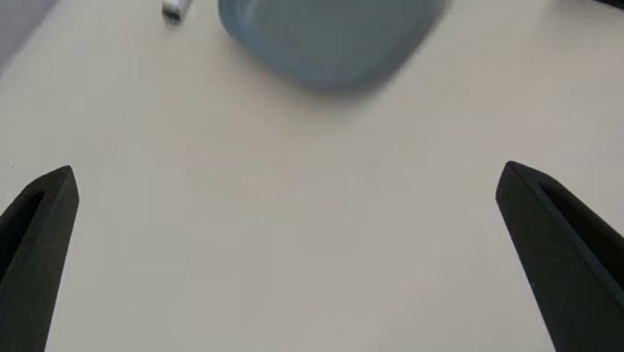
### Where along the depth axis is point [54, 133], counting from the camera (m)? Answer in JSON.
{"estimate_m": 0.431}

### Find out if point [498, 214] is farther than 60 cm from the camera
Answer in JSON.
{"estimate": false}

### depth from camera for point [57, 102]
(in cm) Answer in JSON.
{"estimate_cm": 44.0}

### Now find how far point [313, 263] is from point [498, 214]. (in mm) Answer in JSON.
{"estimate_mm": 107}

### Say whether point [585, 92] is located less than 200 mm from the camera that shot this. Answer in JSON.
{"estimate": false}

